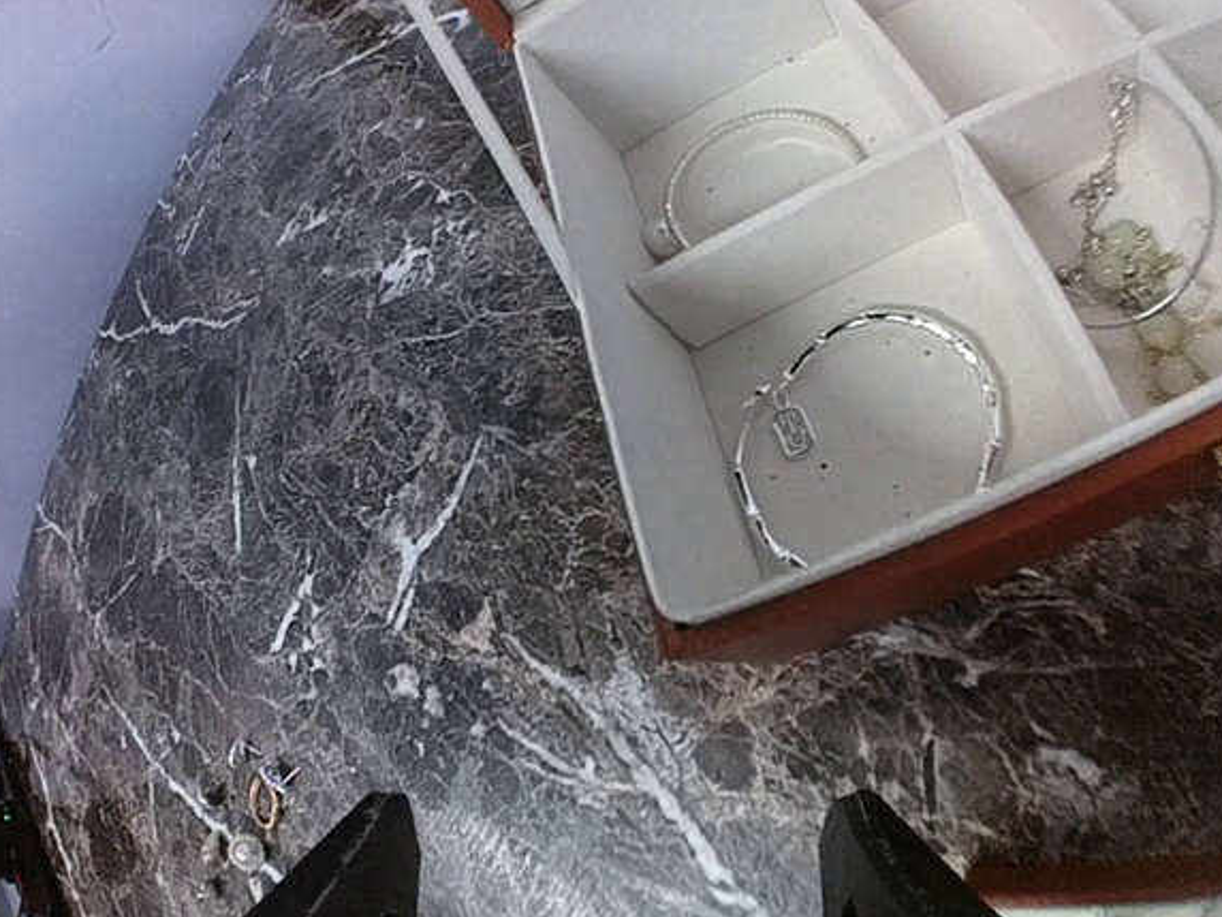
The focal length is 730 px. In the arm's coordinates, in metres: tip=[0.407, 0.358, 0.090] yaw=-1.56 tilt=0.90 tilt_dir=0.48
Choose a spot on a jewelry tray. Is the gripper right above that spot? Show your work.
Jewelry tray: pixel (962, 58)
Spot straight below the gripper: (784, 777)
Offset right in the image ≈ 0.076 m
Offset up in the image ≈ 0.183 m
Image right, in the arm's axes = (cos(yaw), sin(yaw)) = (cos(-1.56), sin(-1.56)) = (0.011, -1.000)
Image up, in the arm's axes = (-sin(yaw), cos(yaw)) = (1.000, 0.011)
Move = offset right × image right + offset up × image up = 0.076 × (0.011, -1.000) + 0.183 × (1.000, 0.011) = (0.184, -0.074) m
Goal = tip + move = (0.407, 0.358) + (0.184, -0.074) = (0.591, 0.284) m
Distance to move = √(0.184² + (-0.074)²) = 0.198 m
Lined up (within 0.02 m)? 0.198 ≥ 0.02, so no
